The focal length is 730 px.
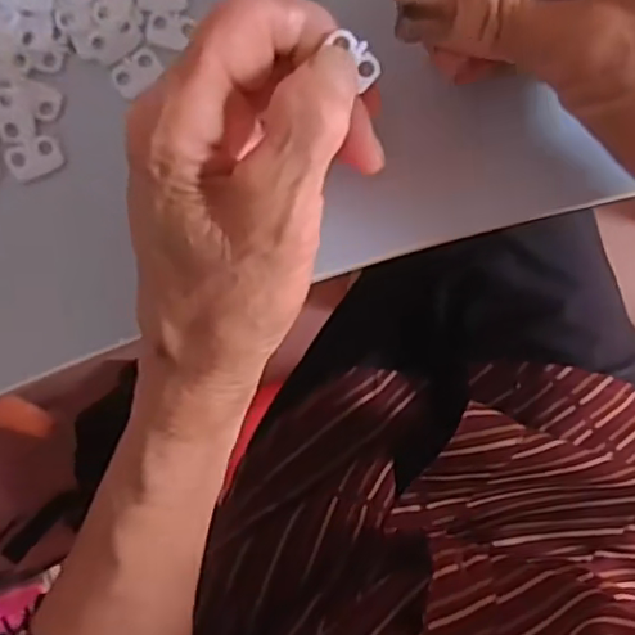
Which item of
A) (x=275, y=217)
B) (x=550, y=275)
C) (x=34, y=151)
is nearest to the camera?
(x=275, y=217)

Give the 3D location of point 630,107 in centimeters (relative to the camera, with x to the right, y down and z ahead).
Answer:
(8.8, -5.9, 20.0)

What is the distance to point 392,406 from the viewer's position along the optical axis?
42.8 centimetres

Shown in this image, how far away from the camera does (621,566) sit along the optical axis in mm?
372

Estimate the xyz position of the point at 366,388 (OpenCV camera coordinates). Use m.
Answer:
(0.030, 0.043, 0.429)

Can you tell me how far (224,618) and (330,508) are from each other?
7.4 centimetres

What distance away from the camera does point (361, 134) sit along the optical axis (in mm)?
236

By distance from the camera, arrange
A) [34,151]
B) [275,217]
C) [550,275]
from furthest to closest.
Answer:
[550,275], [34,151], [275,217]

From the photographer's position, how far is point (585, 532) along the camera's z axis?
14.43 inches

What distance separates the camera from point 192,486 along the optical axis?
0.254 metres

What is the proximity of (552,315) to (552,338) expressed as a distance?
0.52 inches

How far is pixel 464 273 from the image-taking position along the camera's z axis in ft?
1.334

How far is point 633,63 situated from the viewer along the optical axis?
19.4 cm

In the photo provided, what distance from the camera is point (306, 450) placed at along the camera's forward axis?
415 mm

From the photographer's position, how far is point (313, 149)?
0.674 ft

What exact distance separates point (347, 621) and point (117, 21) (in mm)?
262

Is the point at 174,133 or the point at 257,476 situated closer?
the point at 174,133

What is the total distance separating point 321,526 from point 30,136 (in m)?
0.218

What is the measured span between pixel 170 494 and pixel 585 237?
30.1 centimetres

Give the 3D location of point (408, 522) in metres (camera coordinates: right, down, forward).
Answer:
(0.049, 0.110, 0.383)

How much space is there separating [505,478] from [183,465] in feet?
0.619

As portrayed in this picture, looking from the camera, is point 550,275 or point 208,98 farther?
point 550,275
